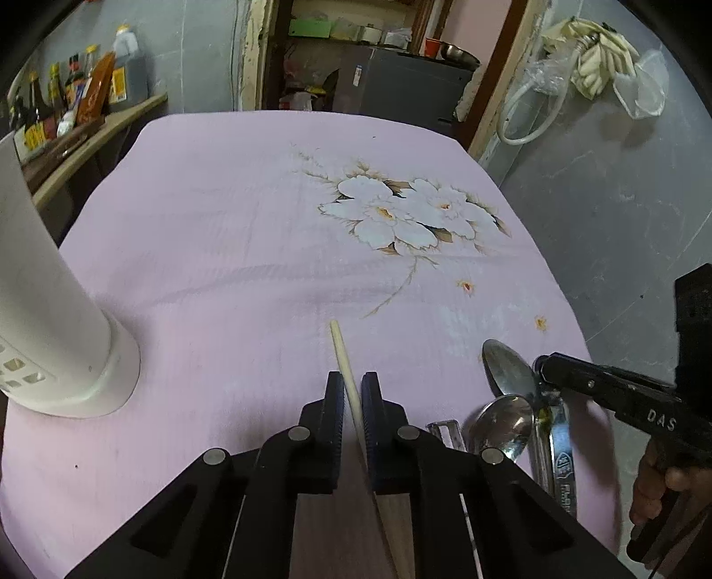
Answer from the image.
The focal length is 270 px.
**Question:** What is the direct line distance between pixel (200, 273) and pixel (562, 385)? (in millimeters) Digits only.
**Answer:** 241

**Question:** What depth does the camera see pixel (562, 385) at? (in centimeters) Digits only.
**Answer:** 13.6

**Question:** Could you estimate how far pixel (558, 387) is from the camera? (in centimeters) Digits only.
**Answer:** 13.9

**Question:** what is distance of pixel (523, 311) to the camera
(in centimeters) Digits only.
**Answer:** 17.4

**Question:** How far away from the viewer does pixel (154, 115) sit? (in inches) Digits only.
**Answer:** 17.2

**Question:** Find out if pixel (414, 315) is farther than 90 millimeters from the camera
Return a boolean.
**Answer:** true

